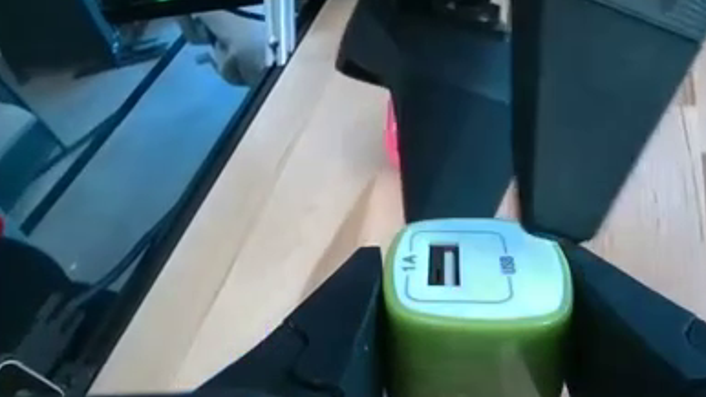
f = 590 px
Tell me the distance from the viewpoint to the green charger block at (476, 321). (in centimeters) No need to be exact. 8
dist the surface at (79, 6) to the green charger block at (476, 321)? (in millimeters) 2826
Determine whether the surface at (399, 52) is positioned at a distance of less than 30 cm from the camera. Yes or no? Yes
